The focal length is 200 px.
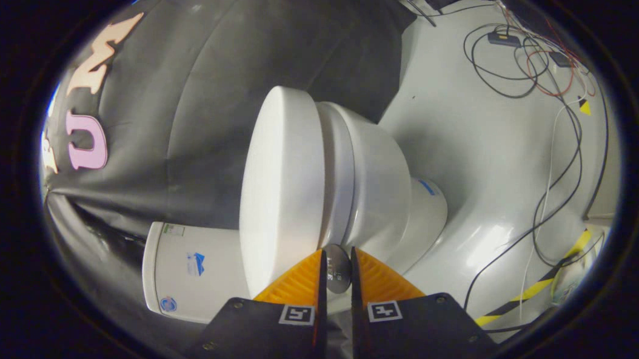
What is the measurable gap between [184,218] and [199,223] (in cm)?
8.5

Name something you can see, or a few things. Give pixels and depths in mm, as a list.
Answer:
- black cloth wall [216, 73]: 445 mm
- pale glossy floor [476, 152]: 362 mm

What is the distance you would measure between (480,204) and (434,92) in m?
0.425

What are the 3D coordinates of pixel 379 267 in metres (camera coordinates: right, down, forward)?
(0.036, 0.064, 0.109)

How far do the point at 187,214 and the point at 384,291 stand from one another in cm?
93.9

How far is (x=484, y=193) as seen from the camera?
327 millimetres

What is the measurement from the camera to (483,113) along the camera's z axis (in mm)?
349

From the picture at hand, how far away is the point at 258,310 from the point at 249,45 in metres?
0.635

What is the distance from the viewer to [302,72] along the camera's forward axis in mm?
526

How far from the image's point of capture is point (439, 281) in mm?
351

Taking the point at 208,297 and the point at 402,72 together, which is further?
the point at 402,72

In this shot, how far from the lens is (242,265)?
15.98 inches

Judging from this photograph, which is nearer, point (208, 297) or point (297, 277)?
point (297, 277)

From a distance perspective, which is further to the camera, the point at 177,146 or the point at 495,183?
the point at 177,146

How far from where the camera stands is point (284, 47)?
1.477 ft

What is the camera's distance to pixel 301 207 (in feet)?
0.451

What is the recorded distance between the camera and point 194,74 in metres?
0.422

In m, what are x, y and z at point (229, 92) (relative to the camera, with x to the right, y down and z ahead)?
(-0.276, -0.295, 0.501)
